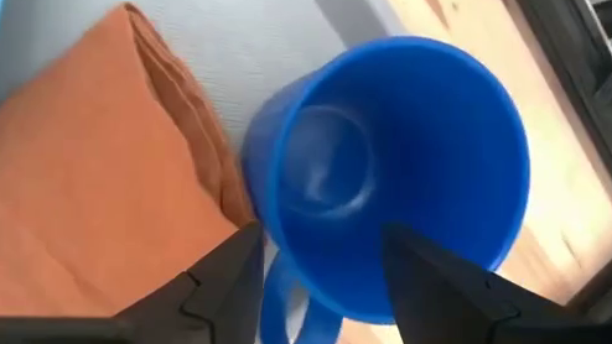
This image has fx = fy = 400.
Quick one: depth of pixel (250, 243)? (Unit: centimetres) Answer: 8.8 cm.
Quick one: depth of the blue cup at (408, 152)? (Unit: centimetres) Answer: 17.6 cm.
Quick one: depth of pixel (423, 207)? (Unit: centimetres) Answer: 16.7 cm.
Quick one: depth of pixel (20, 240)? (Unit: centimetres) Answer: 17.0 cm.
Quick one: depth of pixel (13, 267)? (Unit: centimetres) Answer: 17.2 cm.
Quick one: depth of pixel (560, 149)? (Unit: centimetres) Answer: 25.7 cm.
